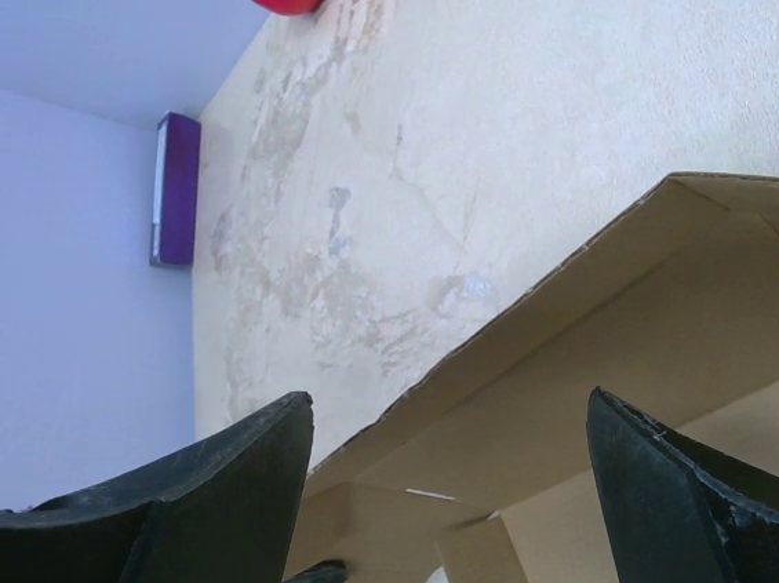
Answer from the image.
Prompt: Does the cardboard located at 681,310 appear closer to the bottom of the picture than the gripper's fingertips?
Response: No.

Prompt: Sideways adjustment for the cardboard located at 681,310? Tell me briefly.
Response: Roughly 6.5 centimetres right for the cardboard located at 681,310.

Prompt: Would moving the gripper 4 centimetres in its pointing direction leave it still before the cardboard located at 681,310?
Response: No.

